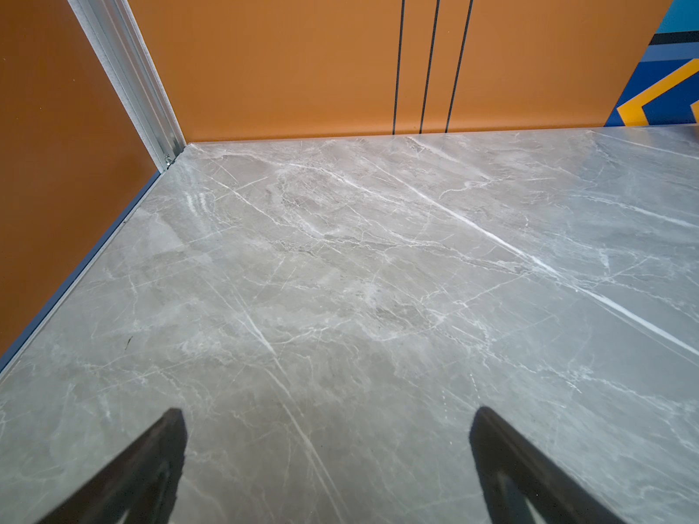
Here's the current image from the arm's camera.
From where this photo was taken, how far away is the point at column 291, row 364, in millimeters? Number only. 189
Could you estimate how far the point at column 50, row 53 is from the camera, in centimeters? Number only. 27.6
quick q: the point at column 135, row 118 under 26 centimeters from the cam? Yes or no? No.
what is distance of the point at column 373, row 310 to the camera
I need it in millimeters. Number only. 214
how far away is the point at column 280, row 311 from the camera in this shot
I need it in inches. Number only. 8.5
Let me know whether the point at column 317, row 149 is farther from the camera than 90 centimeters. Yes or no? No.
